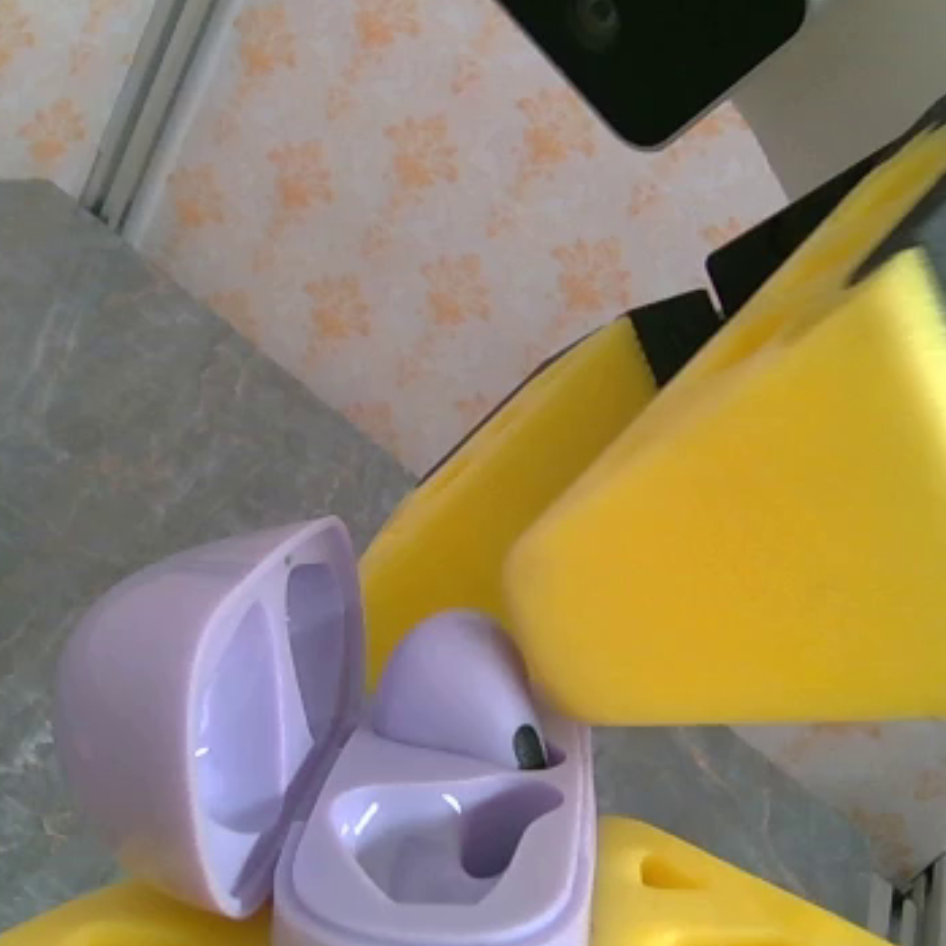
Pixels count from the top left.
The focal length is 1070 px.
Operator: What's the camera's distance to the lilac charging case near 426,874? (Unit: cm) No need to be exact. Write numbers in words.
Robot: seven centimetres
Operator: For this image, determine the depth of the lilac earbud near 451,692. (Unit: cm) No need to be exact. Write numbers in words.
Robot: eight centimetres
Operator: What's the depth of the lid near 210,679 in this frame? (Unit: cm) No need to be exact. Write numbers in words.
Robot: seven centimetres
